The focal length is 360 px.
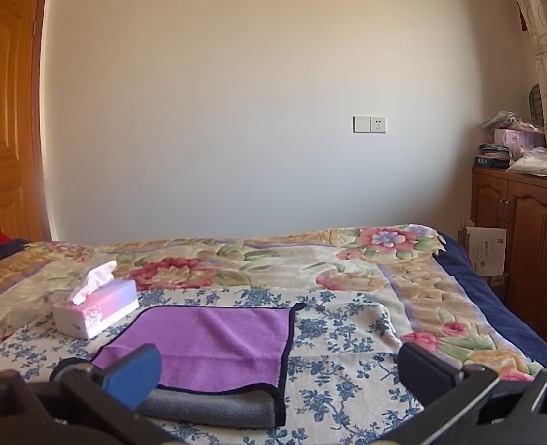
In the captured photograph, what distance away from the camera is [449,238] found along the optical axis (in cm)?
102.1

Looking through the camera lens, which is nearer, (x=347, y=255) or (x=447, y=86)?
(x=347, y=255)

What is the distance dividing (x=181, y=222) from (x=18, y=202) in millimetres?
977

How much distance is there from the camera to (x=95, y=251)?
1.11 m

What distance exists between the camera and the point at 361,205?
1.80 m

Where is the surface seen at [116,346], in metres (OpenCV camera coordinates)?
(-0.232, 0.176, 0.468)

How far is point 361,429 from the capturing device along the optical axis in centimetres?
30.4

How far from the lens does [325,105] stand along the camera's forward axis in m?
1.73

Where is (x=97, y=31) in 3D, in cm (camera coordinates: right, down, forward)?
(-102.4, -115.3, 171.0)

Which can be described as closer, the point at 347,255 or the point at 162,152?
the point at 347,255

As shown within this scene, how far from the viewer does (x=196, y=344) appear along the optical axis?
48.9cm

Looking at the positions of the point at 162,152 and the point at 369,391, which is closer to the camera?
the point at 369,391

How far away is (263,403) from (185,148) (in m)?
1.66

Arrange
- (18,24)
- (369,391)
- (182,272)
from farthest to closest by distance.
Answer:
(18,24)
(182,272)
(369,391)

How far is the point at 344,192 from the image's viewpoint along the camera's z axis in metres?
1.79

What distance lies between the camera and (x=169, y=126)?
1799 mm

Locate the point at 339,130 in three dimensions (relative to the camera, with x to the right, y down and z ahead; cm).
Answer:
(32.8, -46.8, 174.0)

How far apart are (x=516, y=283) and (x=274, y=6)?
176.3cm

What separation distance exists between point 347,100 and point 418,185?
0.56 m

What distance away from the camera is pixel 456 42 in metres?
1.58

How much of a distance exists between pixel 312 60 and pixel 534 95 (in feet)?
4.07

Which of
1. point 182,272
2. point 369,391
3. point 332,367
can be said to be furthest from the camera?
point 182,272

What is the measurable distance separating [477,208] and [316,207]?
0.86 meters
